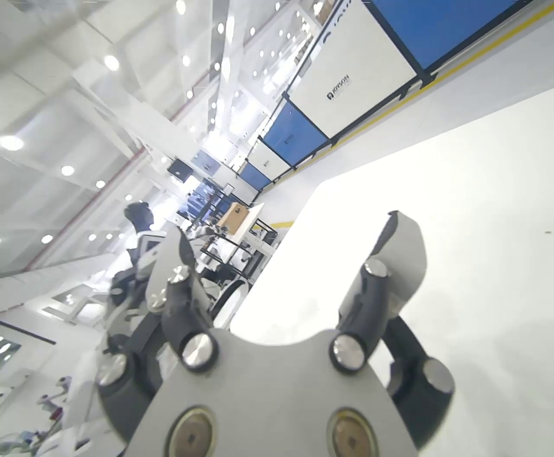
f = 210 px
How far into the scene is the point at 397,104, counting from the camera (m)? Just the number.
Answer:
2.083
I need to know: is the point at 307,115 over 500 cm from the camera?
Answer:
no
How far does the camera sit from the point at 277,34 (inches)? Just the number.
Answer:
195.0
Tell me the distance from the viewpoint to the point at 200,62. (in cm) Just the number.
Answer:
453.7
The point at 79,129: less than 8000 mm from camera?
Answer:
yes
